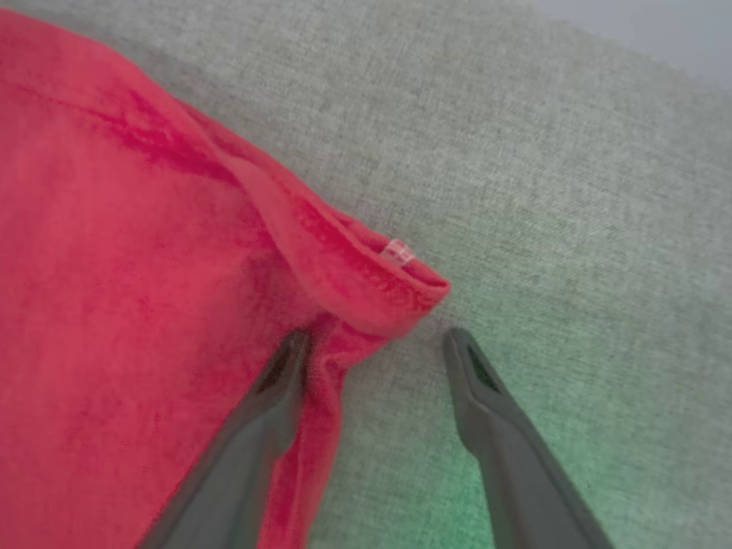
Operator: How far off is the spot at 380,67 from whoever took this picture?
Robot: 11 cm
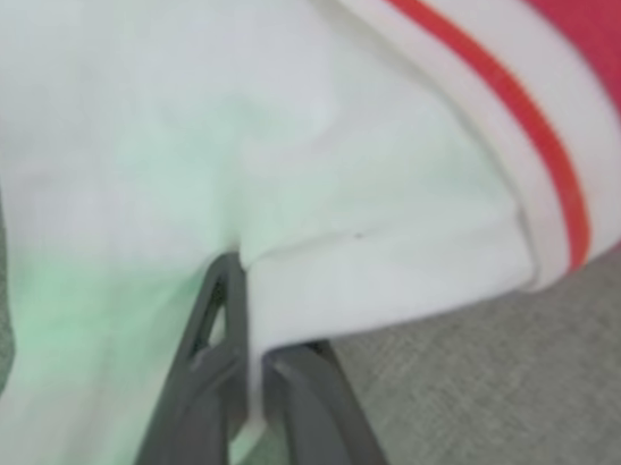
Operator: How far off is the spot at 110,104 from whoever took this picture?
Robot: 10 cm
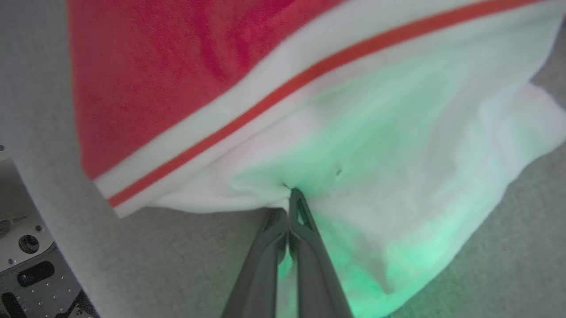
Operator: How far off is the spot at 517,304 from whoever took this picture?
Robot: 9 cm
